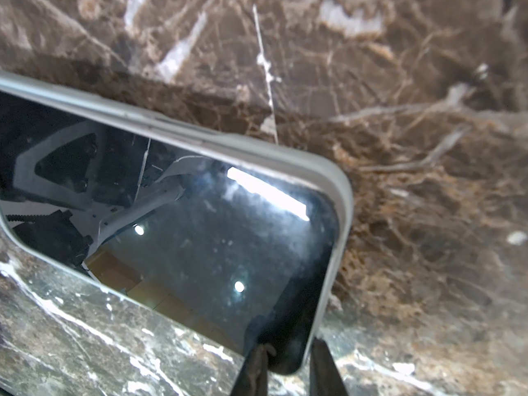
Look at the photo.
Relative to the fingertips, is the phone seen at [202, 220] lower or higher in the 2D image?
higher
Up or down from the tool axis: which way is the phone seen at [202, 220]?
up
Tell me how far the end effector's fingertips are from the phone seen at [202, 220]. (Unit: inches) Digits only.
2.0
